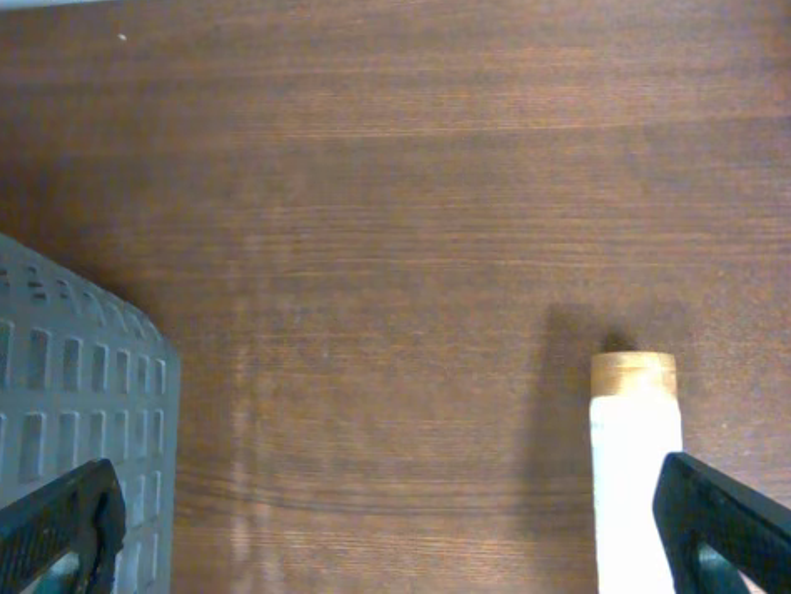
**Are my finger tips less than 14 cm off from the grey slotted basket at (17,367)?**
No

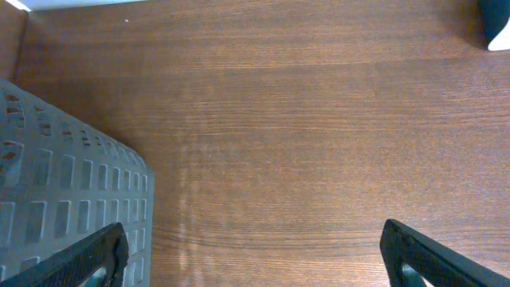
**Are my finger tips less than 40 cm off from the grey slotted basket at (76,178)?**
Yes

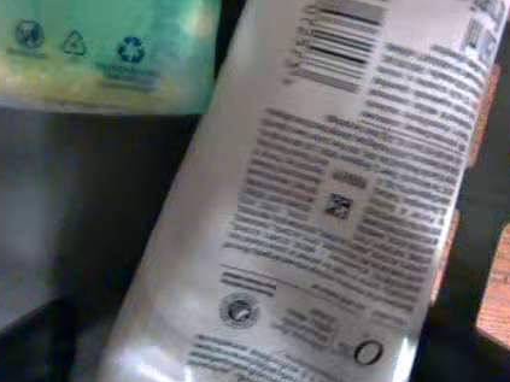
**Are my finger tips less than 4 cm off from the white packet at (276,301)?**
Yes

